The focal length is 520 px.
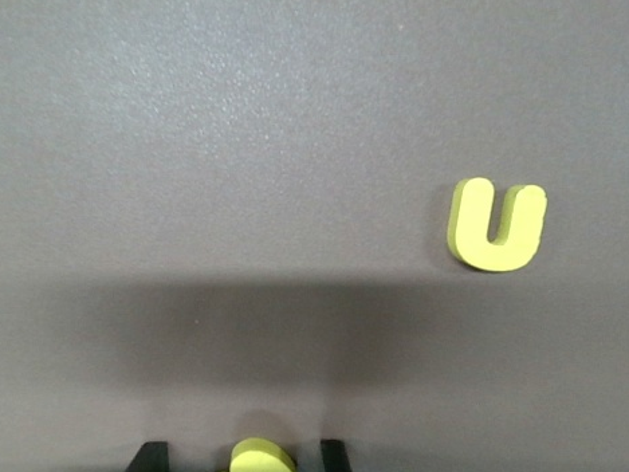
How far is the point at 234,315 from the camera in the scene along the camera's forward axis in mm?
145

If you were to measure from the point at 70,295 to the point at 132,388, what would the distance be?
0.104 ft

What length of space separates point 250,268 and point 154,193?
1.31 inches

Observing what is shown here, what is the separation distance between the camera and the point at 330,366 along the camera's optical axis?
14.8 centimetres

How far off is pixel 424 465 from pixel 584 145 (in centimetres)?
10.2

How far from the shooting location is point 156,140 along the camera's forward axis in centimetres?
14.0

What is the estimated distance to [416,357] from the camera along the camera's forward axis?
0.494 ft

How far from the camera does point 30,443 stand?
0.466 feet

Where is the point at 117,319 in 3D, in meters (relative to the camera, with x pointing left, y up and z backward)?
(0.056, -0.024, -0.142)

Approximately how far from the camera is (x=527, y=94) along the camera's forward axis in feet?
0.485

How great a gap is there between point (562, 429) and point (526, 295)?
0.141ft

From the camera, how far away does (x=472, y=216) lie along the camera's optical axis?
0.464 ft

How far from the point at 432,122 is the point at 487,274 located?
4.5 cm

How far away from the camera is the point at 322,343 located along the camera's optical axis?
148 mm

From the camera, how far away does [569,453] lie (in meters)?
0.157

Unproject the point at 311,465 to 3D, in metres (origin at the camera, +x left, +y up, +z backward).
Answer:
(0.001, -0.068, -0.150)

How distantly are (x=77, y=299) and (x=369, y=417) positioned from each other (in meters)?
0.091

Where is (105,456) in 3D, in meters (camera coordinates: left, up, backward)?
(0.062, -0.065, -0.144)
